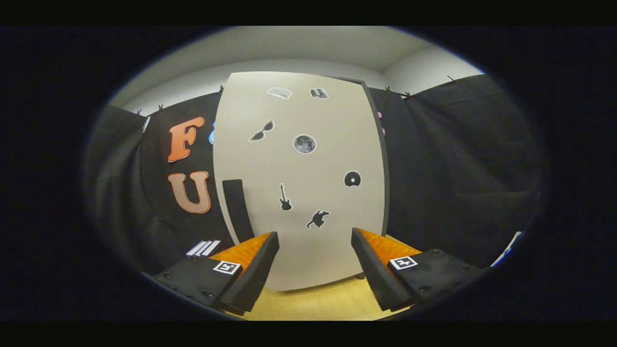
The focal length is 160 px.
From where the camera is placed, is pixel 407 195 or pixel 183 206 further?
pixel 407 195

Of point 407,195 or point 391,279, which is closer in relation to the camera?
point 391,279

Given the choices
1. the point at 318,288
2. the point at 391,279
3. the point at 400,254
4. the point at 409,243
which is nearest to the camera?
the point at 391,279

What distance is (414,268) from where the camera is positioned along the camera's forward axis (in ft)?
0.206

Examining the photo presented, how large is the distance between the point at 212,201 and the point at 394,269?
87.9 centimetres

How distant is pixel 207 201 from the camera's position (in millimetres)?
714

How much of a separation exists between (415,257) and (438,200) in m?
1.128

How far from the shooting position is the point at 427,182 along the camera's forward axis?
0.919 metres

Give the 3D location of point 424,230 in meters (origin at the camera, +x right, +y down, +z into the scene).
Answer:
(0.841, 0.435, 0.899)

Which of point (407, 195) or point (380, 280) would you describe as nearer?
point (380, 280)

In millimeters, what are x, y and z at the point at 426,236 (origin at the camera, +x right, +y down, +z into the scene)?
(859, 488, 883)

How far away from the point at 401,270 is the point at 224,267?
0.342 ft

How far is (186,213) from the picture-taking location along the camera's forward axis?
682 mm

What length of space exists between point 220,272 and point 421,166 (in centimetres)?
125.8

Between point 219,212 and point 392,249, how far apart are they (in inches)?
33.63

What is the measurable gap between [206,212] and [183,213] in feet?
0.561

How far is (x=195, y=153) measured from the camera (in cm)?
71.5

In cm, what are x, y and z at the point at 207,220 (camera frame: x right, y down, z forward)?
(-58.1, 26.3, 71.1)

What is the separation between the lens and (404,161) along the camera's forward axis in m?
0.984

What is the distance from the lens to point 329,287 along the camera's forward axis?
0.450 metres

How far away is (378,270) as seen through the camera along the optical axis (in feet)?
0.252

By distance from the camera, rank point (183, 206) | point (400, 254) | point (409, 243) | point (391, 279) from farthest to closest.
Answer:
1. point (409, 243)
2. point (183, 206)
3. point (400, 254)
4. point (391, 279)

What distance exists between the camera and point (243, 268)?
0.081 metres
